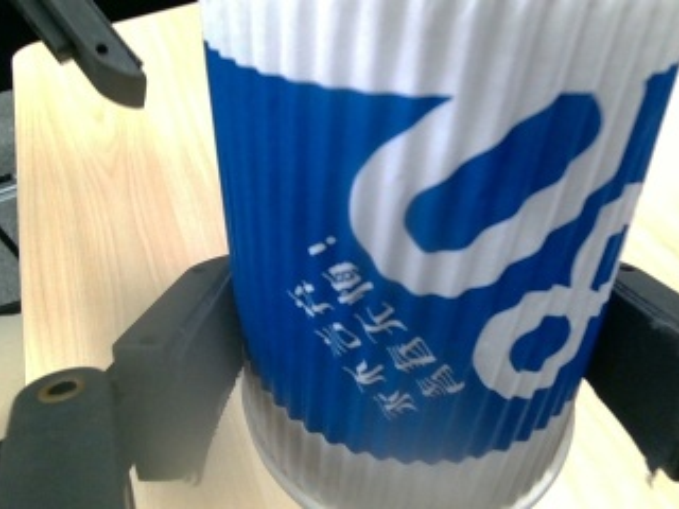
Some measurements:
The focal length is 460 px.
- The cup at (414,244) to the surface at (213,230), how far? Tell me briefly.
- Approximately 29.9 cm.
- The surface at (155,128) to the surface at (370,437), how far? Tell me briefly.
- Approximately 39.9 cm.
- The surface at (283,285) to the surface at (571,346), how far? Tell me briefly.
- Approximately 4.2 cm.
- The surface at (153,194) to the surface at (482,155), how far? Tell me briefly.
- Approximately 35.2 cm.
- how far away is the cup at (414,244) from the camera in this shot
Tell me briefly.
- Somewhere near 5.2 cm.
- Would you say the surface at (213,230) is behind the surface at (571,346), depth-wise, from the camera's view? Answer yes or no.
- yes
